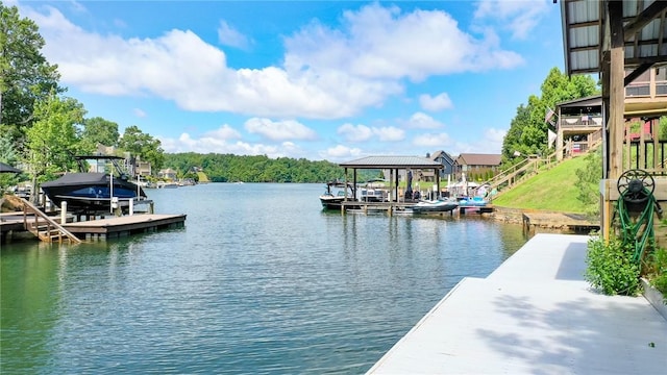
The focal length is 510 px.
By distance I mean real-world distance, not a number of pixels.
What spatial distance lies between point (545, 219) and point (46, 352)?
2583 centimetres

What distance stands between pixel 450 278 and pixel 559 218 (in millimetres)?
15916

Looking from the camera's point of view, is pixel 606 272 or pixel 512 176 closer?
pixel 606 272

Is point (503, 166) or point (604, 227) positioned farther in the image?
point (503, 166)

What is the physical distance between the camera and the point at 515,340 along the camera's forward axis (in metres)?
6.41

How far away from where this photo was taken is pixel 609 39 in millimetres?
9016

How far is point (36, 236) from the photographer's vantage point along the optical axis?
24.2 meters

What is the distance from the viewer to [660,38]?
10305 millimetres

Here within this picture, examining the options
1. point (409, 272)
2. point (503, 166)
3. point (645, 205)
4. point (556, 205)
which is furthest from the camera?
point (503, 166)

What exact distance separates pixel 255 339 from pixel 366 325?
223 cm

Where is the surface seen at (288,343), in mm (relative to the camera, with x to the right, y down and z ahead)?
(-826, 2840, 9383)

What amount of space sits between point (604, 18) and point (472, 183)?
53.0m

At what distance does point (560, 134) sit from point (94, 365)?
42.3 meters

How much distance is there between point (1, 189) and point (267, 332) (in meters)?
30.9

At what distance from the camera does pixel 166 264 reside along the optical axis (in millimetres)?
18328

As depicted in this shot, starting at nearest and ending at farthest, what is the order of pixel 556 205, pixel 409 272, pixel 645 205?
pixel 645 205 < pixel 409 272 < pixel 556 205

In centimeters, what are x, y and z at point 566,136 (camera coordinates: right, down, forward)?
(2151, -467, 4753)

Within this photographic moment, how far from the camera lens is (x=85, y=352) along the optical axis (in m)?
9.04

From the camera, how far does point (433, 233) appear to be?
28.8m

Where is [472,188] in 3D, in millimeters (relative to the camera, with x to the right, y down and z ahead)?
(15686, 59, 58031)

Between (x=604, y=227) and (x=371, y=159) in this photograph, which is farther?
(x=371, y=159)

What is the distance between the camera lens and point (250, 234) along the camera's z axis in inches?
1109

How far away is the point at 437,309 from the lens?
807 cm
